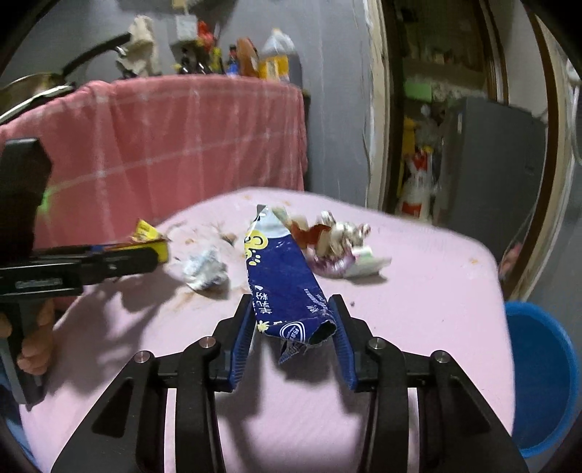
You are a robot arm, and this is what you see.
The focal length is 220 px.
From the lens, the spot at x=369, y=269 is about 0.187 m away.
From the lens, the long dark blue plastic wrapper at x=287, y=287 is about 0.122 m away.
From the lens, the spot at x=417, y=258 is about 0.210 m away.
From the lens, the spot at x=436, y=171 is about 1.265 m away.
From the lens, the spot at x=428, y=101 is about 1.145 m away.
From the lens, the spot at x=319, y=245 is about 0.194 m away.
